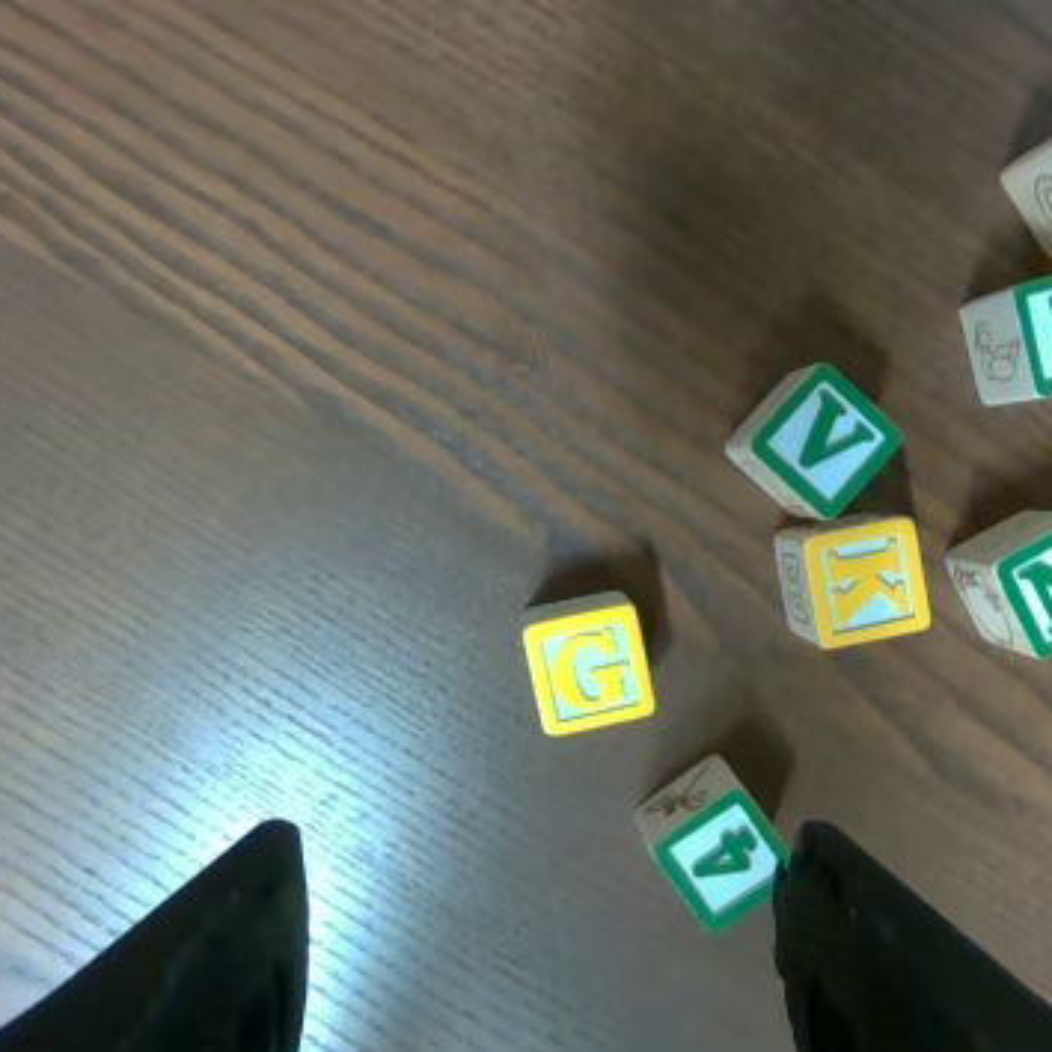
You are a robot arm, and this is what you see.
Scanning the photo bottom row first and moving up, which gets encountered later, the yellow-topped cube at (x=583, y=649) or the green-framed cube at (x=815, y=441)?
the green-framed cube
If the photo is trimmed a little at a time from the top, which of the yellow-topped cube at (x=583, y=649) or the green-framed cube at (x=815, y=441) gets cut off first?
the green-framed cube
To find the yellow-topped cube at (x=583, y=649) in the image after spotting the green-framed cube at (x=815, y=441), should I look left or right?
left
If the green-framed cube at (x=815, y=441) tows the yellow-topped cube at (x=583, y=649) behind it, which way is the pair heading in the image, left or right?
right
